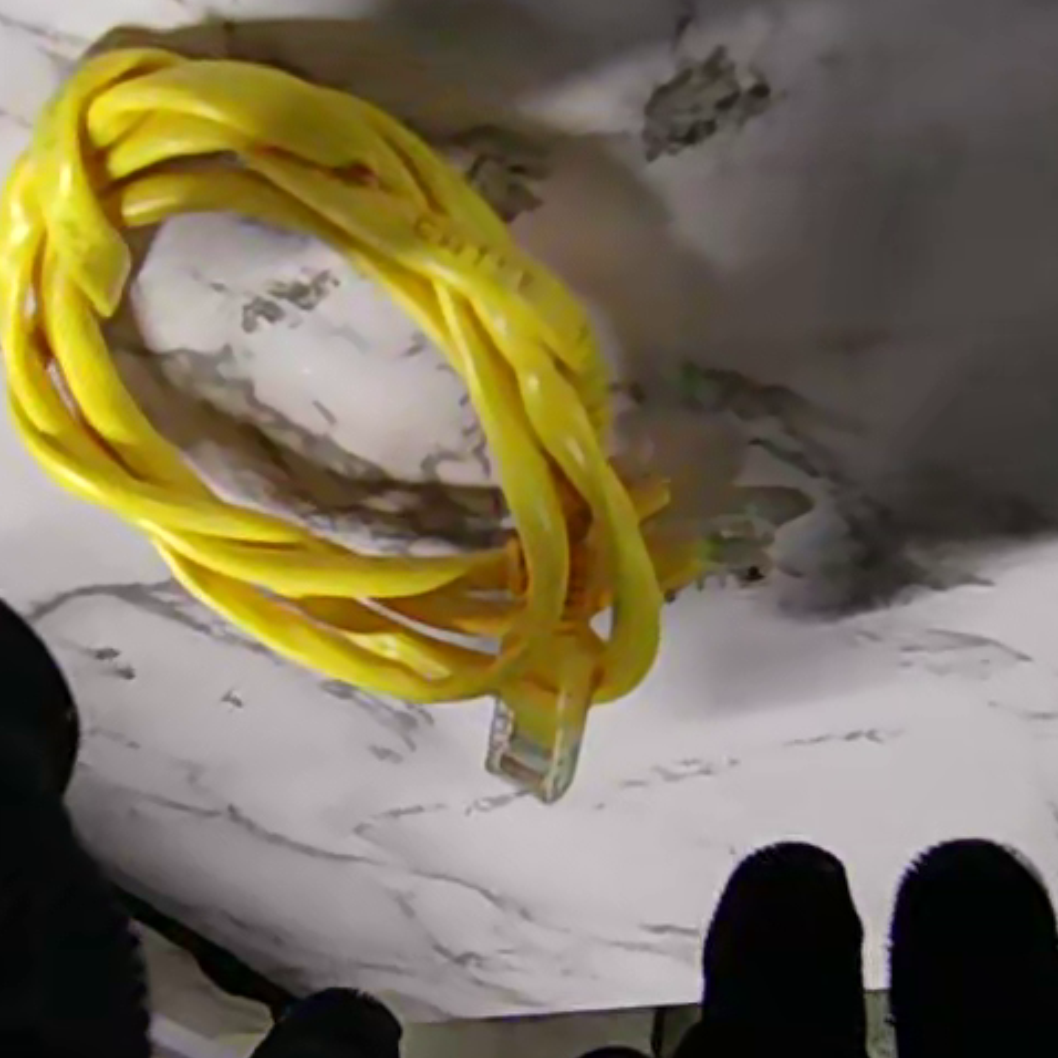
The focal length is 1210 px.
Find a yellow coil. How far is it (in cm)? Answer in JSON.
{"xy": [175, 138], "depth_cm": 12.3}
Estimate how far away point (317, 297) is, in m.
0.152
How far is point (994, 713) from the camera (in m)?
0.218
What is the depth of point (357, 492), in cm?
18.2
